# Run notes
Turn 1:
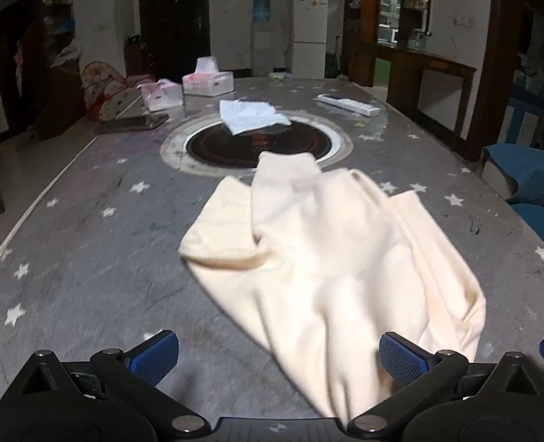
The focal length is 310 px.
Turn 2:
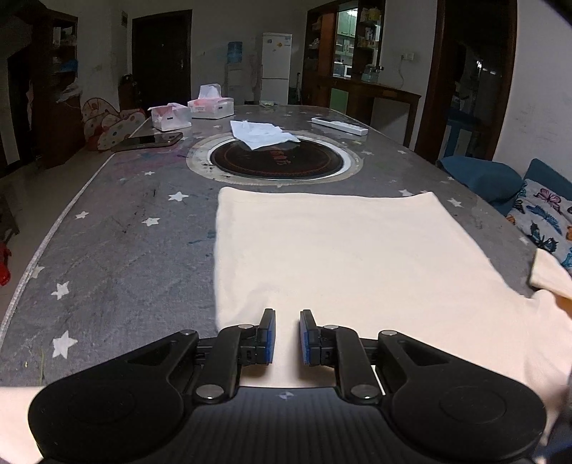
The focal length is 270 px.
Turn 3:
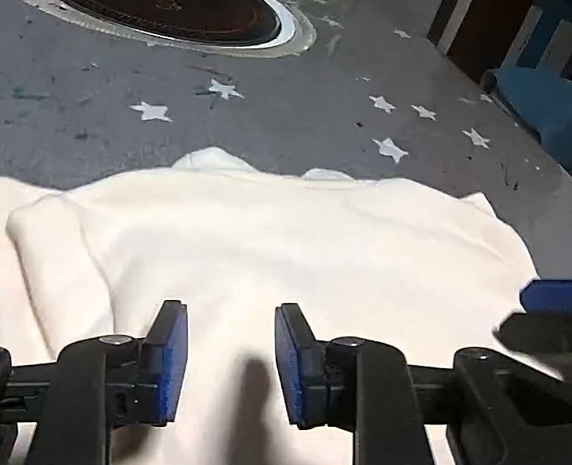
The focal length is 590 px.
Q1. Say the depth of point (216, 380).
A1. 18.1 cm

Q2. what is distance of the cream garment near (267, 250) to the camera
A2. 24.0 cm

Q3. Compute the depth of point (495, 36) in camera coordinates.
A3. 256.8 cm

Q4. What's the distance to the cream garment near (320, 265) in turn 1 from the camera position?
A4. 23.1 cm

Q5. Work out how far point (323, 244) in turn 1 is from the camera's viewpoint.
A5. 23.9 cm

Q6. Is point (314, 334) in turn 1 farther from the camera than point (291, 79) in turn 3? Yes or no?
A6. no

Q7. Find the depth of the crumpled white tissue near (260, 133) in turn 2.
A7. 54.6 cm

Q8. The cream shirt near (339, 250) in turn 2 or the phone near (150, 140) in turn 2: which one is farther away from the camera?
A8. the phone

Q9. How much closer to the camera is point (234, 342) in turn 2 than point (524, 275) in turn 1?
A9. 15.8 cm

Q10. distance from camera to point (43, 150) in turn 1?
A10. 260.4 cm

